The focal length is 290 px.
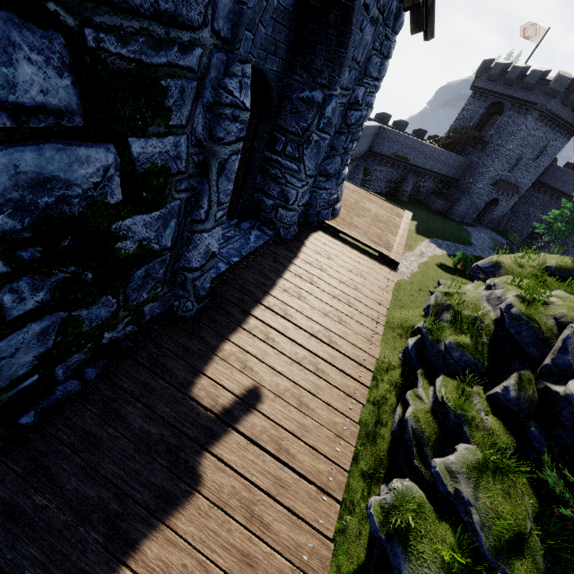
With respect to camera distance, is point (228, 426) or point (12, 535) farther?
point (228, 426)

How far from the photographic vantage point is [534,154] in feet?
120

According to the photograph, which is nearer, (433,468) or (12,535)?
(12,535)

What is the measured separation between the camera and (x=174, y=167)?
260 centimetres

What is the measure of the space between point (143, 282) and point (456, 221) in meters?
43.6

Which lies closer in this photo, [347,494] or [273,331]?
[273,331]

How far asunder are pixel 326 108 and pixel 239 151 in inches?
117

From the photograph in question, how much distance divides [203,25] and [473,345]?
11.6m

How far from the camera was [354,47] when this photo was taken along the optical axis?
487cm

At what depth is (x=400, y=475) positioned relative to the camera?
8891 millimetres

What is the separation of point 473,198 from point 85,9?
46.7 m

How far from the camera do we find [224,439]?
2.97 meters

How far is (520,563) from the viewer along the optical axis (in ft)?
20.3

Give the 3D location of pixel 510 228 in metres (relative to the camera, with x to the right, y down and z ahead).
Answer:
(36.23, -9.51, 46.47)

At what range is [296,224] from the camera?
22.5 ft

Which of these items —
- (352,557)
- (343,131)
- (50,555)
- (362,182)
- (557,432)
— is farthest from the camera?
(362,182)

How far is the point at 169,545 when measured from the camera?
7.39ft

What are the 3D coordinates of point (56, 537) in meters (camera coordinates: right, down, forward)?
(-1.68, 1.82, 2.09)

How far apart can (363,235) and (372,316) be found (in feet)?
10.7

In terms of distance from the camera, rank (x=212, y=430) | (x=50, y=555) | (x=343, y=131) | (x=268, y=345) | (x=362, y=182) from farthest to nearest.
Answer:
(x=362, y=182)
(x=343, y=131)
(x=268, y=345)
(x=212, y=430)
(x=50, y=555)

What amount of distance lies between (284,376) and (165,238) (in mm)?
2258

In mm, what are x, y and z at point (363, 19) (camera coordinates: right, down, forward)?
(1226, -4281, 4590)

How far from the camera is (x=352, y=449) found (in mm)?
3361
